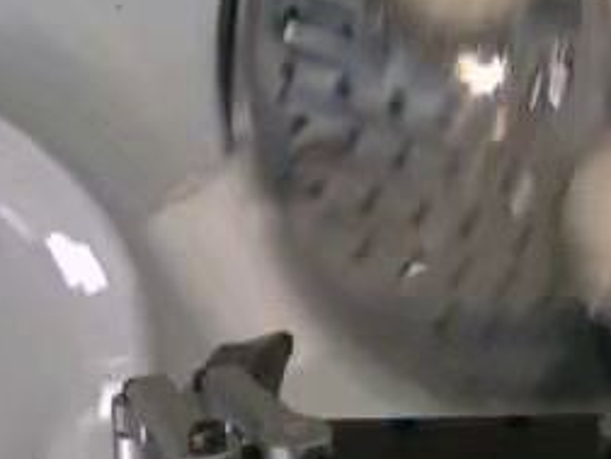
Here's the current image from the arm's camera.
**Question:** How far does the camera sit from the spot at [238, 440] (cm)? Answer in JSON.
**Answer:** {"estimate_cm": 16.3}

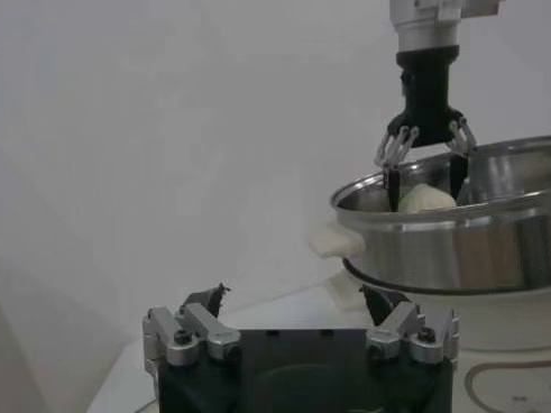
**Question:** How far does the camera sit from the steamer at [497, 240] (cm)? Answer in JSON.
**Answer:** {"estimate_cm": 26.5}

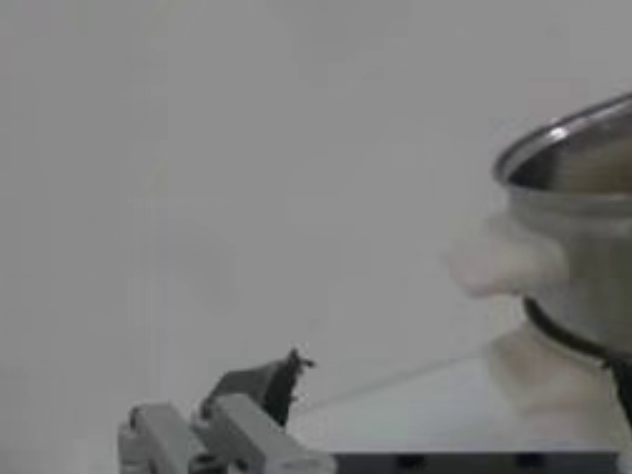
**Question:** How far does the camera sit from the spot at [354, 379] (cm)? Answer in JSON.
**Answer:** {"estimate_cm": 74.5}

